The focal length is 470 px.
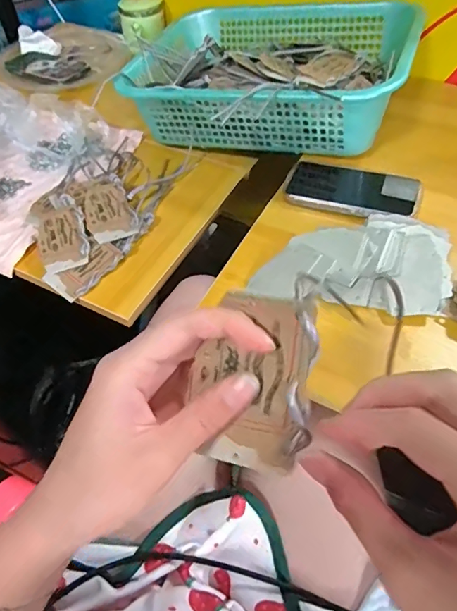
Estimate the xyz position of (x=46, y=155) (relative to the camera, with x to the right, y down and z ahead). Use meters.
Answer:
(-0.270, -0.223, 0.691)

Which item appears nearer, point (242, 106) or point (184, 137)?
point (242, 106)

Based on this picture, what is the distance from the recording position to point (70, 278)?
0.540 metres

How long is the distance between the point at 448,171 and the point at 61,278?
1.623 feet

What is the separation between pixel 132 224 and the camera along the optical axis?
585 mm

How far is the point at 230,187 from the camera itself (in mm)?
659

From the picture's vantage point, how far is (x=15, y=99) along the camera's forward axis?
2.339ft

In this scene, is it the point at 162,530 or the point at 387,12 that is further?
the point at 387,12

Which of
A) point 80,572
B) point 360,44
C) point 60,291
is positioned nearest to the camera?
point 80,572

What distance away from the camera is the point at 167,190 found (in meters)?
0.651

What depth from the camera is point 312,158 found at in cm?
63.2

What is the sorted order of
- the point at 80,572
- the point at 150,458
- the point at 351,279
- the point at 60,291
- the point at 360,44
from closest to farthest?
the point at 150,458 → the point at 80,572 → the point at 351,279 → the point at 60,291 → the point at 360,44

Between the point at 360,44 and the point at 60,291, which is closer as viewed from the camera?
the point at 60,291

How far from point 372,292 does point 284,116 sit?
26.7cm

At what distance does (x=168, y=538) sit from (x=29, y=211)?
0.446 meters

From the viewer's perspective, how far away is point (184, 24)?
0.792m

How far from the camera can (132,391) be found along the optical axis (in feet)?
0.663

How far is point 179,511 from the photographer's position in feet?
1.428

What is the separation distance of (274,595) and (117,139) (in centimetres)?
64.1

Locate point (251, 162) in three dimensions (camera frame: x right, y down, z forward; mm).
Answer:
(35, -215, 703)

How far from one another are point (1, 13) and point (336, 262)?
1.032 metres

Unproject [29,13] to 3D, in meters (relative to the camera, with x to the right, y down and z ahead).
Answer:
(-0.697, -1.022, 1.629)

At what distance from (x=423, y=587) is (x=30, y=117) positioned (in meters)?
0.747
